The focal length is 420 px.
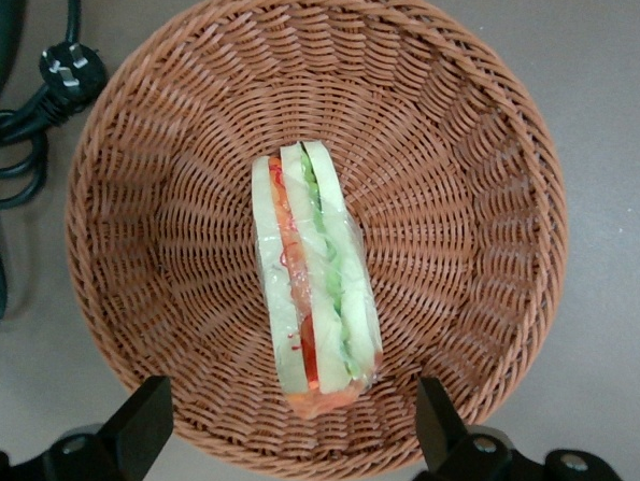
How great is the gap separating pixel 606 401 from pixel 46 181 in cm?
43.4

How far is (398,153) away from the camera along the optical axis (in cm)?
26.3

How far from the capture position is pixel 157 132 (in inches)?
10.62

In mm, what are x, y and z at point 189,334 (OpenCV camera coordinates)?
(-94, 67, 300)

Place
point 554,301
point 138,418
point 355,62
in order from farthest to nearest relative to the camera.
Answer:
point 355,62 > point 554,301 > point 138,418

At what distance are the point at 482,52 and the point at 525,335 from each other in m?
0.15

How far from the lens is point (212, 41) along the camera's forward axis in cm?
24.1

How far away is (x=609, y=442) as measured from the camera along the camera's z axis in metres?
0.29

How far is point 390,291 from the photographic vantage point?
277 millimetres

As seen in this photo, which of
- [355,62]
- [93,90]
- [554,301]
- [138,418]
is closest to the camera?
[138,418]

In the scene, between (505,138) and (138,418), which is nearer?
(138,418)

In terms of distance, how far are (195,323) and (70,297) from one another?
107mm

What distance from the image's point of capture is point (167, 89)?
254mm

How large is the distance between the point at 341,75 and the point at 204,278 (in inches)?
6.40

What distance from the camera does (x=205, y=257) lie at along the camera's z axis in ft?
0.95

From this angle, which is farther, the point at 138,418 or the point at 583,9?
the point at 583,9

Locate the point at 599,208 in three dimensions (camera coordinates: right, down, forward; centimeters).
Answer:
(18.4, -2.1, 26.9)

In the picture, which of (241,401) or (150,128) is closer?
(150,128)

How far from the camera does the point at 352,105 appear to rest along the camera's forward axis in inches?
10.43

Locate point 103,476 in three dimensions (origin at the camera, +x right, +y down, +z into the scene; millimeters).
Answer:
(-47, 51, 90)

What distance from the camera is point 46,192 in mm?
315

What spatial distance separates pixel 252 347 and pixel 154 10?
9.49 inches

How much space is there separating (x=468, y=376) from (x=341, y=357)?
115 mm
